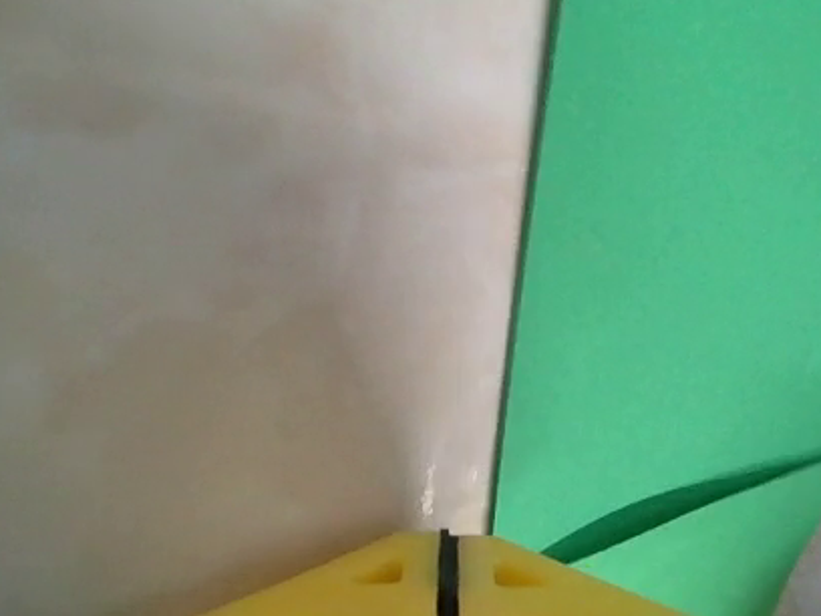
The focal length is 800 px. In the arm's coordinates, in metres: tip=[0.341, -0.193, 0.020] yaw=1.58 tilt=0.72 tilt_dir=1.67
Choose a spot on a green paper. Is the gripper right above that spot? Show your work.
Green paper: pixel (767, 17)
Spot straight below the gripper: (414, 544)
Offset right in the image ≈ 0.059 m
Offset up in the image ≈ 0.060 m
Image right, in the arm's axes = (cos(yaw), sin(yaw)) = (cos(1.58), sin(1.58)) = (-0.009, 1.000)
Image up, in the arm's axes = (-sin(yaw), cos(yaw)) = (-1.000, -0.009)
Move = offset right × image right + offset up × image up = 0.059 × (-0.009, 1.000) + 0.060 × (-1.000, -0.009) = (-0.061, 0.058) m
Target = tip + move = (0.341, -0.193) + (-0.061, 0.058) = (0.280, -0.135) m
Distance to move = √((-0.061)² + 0.058²) = 0.084 m
Lined up (within 0.02 m)? 0.084 ≥ 0.02, so no
